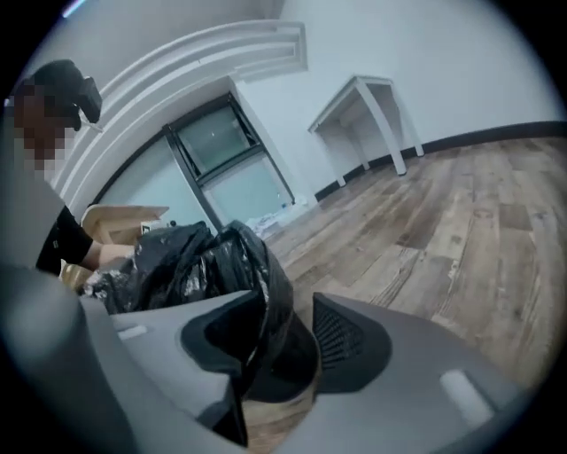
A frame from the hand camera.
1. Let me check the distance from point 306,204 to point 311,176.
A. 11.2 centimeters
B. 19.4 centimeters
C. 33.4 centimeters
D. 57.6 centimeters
C.
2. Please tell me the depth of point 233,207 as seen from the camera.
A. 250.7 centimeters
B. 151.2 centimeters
B.
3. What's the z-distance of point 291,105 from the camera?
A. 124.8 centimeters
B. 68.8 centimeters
A.
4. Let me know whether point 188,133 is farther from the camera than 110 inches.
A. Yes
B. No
B.
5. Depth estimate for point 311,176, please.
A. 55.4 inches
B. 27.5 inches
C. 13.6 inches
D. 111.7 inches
A.
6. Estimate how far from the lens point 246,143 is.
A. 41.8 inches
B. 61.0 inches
B.
